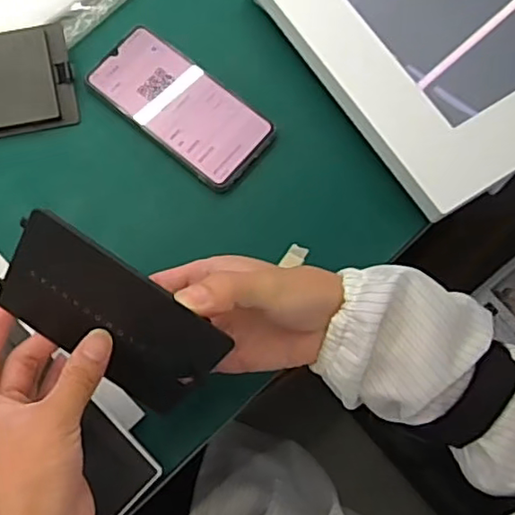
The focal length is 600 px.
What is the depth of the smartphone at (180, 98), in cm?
47.7
